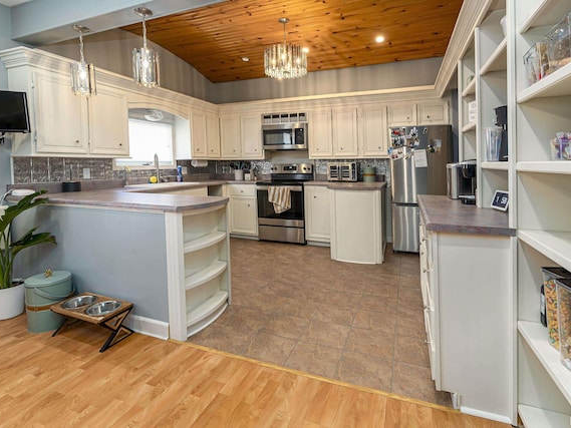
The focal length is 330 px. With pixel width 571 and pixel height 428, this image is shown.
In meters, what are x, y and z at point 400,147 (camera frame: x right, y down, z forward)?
(1.45, -0.83, 4.22)

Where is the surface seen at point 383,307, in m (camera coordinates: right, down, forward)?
(0.83, 0.79, 2.84)

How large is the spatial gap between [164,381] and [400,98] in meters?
4.43

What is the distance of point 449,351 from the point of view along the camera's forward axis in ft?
5.24

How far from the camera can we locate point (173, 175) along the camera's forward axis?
5.22 meters

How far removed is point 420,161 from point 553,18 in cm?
284

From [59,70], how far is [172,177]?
2.13 metres

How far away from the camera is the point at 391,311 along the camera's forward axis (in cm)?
276

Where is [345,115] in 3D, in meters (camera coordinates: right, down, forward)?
(0.89, -1.46, 4.99)

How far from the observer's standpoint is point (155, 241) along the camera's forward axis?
2.35 meters

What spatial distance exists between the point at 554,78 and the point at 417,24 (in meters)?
3.57

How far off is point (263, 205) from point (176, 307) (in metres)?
3.11

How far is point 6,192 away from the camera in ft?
10.2

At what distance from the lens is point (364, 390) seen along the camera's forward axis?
5.87 ft

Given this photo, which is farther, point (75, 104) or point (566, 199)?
point (75, 104)

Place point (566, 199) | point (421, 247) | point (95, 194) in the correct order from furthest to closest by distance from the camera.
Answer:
point (95, 194), point (421, 247), point (566, 199)

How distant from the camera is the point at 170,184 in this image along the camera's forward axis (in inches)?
179

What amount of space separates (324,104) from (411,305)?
3326 millimetres

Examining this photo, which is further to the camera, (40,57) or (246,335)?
(40,57)

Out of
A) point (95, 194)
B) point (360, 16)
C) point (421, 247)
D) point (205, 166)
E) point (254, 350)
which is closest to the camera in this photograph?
point (254, 350)

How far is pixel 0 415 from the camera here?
164cm

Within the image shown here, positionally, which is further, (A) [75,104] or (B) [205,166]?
(B) [205,166]

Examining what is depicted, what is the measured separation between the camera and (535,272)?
1.46 meters
